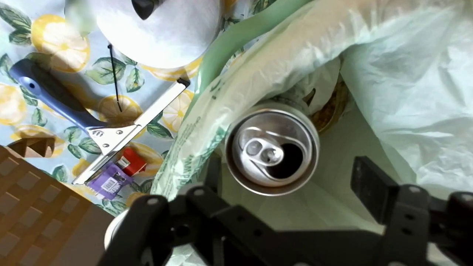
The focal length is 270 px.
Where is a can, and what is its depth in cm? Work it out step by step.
Pixel: (271, 140)
Endpoints: (225, 142), (318, 155)
Apparent size = √((318 - 225)² + (155 - 142)²) = 94 px
Actual size ≈ 5.3 cm
Depth = focal length · actual size / apparent size = 270 · 5.3 / 94 = 15.2 cm
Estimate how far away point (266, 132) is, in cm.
15.2
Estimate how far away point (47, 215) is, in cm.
63.9
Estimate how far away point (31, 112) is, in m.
0.417
